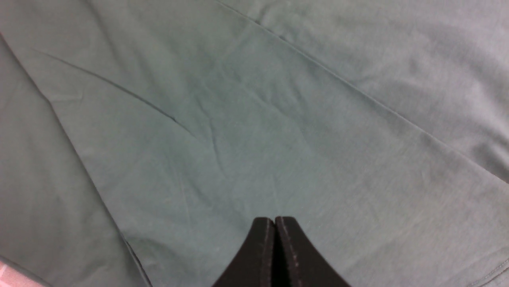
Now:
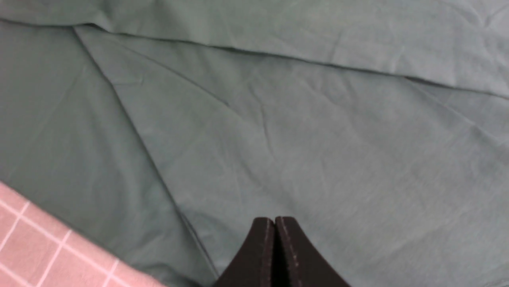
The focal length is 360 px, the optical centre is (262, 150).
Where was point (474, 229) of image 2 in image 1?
[427, 240]
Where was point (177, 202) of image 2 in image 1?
[121, 228]
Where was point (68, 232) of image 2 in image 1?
[3, 268]
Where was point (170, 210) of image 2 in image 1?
[114, 237]
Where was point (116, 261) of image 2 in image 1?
out of view
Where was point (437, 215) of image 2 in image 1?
[391, 227]
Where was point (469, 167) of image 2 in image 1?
[420, 176]
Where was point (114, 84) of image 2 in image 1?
[51, 102]
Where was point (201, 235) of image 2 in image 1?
[146, 264]
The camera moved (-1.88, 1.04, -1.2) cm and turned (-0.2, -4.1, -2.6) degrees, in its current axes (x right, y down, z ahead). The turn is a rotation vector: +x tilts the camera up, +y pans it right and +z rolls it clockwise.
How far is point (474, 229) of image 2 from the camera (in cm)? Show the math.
In image 1: (427, 240)
Lens distortion: small
Corrected for the turn = (427, 240) rotated by (0.2, 4.1, 2.6) degrees = (455, 250)
Parallax in y = 250 - 229 = 21 px
Pixels from centre = 250 - 150 = 100 px
Depth = (focal length * move down - pixels from centre * move ahead) / parallax = (360 * 1.04 - 100 * (-1.2)) / 21 = (374.4 - (-120)) / 21 = 494.4 / 21 = 23.5 cm
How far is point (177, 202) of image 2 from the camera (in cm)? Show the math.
In image 1: (121, 228)
Lens distortion: small
Corrected for the turn = (121, 228) rotated by (0.2, 4.1, 2.6) degrees = (147, 219)
Parallax in x = 147 - 177 = -30 px
Pixels from centre = 147 - 262 = -115 px
Depth = (focal length * move right - pixels from centre * move ahead) / parallax = (360 * (-1.88) - (-115) * (-1.2)) / (-30) = (-676.8 - 138) / (-30) = -814.8 / (-30) = 27.2 cm
